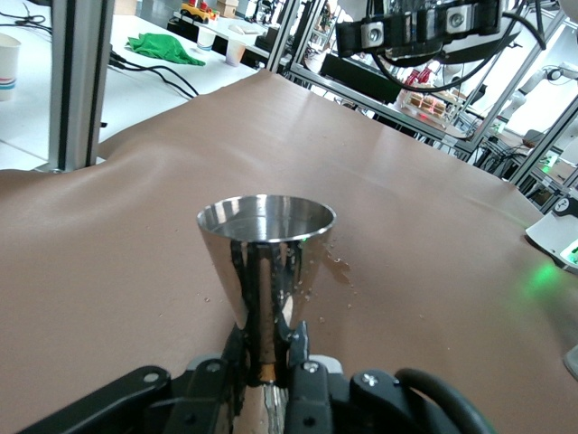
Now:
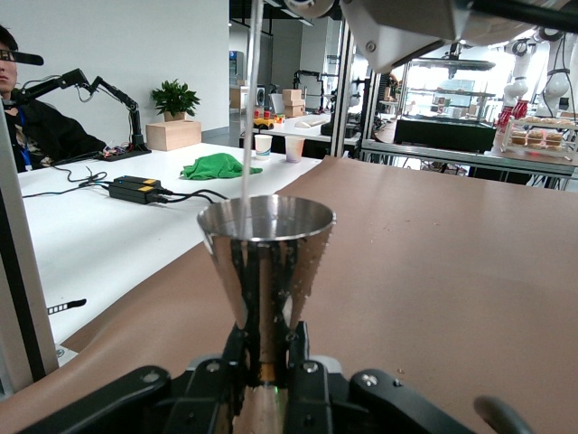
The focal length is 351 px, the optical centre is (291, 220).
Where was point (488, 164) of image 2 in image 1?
[388, 114]
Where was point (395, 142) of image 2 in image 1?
[320, 73]
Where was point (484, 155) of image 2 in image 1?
[387, 107]
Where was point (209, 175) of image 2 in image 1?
[156, 54]
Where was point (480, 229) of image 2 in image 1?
[372, 155]
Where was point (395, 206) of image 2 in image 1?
[316, 125]
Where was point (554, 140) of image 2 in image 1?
[439, 109]
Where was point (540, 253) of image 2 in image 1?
[405, 178]
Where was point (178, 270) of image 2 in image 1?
[155, 126]
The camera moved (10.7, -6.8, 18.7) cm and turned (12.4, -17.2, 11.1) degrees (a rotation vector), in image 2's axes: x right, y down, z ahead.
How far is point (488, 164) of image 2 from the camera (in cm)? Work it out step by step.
In image 1: (388, 114)
Lens distortion: small
Without the rotation = (388, 114) rotated by (-12.4, 17.2, -11.1) degrees = (489, 156)
Parallax in y = 156 - 164 = -8 px, too small to triangulate
Depth by eye ≈ 172.8 cm
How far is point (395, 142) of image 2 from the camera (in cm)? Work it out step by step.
In image 1: (320, 73)
Lens distortion: small
Without the rotation = (320, 73) rotated by (-12.4, 17.2, -11.1) degrees = (404, 137)
Parallax in x = 404 - 395 = 9 px, too small to triangulate
Depth by eye ≈ 190.4 cm
